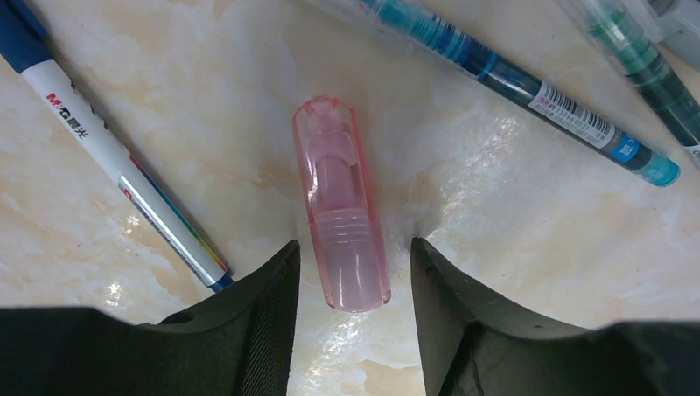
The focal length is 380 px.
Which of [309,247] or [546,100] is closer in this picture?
[546,100]

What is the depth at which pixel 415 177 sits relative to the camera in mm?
136

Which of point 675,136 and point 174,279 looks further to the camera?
point 174,279

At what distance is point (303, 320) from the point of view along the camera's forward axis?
0.174 meters

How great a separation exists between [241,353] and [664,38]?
0.135 m

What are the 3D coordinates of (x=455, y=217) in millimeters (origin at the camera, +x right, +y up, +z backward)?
(40, -7, -144)

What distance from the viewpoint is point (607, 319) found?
165 millimetres

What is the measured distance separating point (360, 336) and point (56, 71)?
154 millimetres

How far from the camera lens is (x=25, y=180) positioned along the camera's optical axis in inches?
5.73

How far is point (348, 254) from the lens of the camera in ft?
0.443

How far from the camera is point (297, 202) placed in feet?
0.472

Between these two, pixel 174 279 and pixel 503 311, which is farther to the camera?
pixel 174 279

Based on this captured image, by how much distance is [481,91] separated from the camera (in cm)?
12.0

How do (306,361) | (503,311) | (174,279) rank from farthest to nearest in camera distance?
(306,361) → (174,279) → (503,311)

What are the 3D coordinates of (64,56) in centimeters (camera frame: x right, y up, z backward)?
(-9.2, 4.6, -12.2)

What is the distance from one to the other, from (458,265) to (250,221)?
8.6 centimetres

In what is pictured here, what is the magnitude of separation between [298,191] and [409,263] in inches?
2.05

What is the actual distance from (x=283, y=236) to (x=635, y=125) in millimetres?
131

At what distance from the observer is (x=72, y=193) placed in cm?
14.8

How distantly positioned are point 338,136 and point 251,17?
4.4 cm

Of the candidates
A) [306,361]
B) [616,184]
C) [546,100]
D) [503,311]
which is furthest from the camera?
[306,361]

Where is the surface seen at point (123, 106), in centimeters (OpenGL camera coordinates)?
(-7.7, 3.1, -12.9)

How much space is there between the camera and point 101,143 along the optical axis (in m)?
0.126
